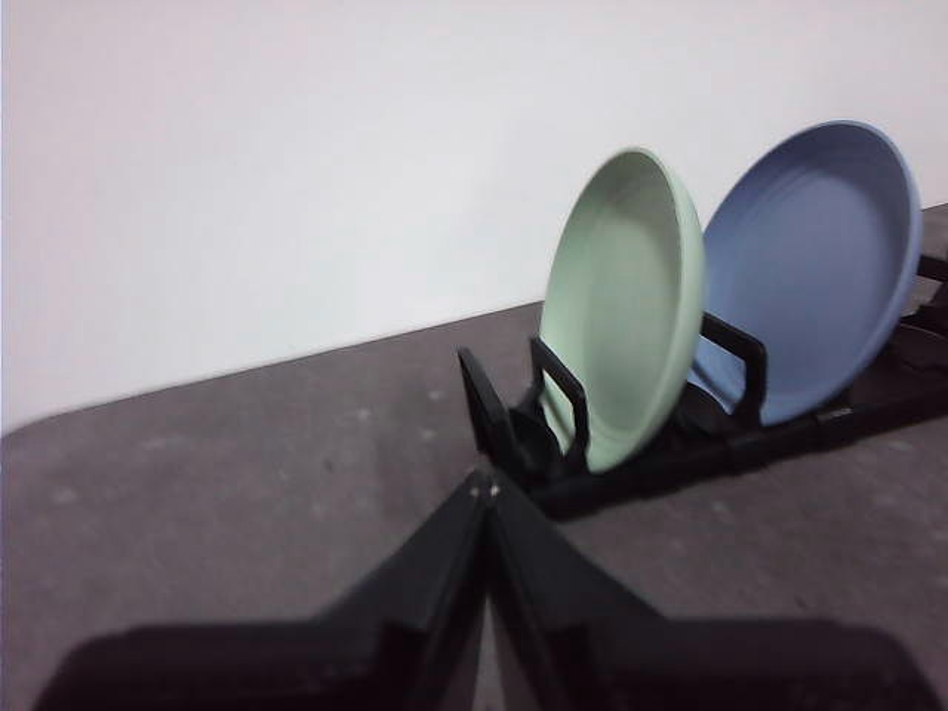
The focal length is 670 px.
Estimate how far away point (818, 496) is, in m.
0.370
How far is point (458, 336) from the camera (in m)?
0.718
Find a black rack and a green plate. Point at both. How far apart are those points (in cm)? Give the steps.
Black rack: pixel (705, 443), depth: about 40.7 cm
Green plate: pixel (624, 304), depth: about 43.4 cm
Offset in the image plane: about 9.7 cm
Depth offset = 43.4 - 40.7 = 2.7 cm
Straight-line distance = sqrt(offset in the image plane^2 + depth offset^2) = sqrt(9.7^2 + 2.7^2) = 10.1 cm
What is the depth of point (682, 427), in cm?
44.1
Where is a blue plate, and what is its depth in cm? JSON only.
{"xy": [815, 240], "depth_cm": 43.7}
